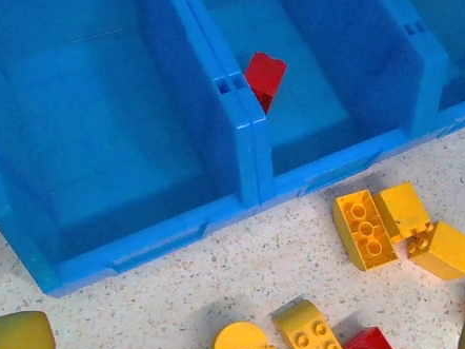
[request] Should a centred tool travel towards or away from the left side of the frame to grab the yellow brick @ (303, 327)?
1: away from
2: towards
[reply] 1: away from
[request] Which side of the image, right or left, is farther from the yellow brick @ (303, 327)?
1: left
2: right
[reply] 1: left
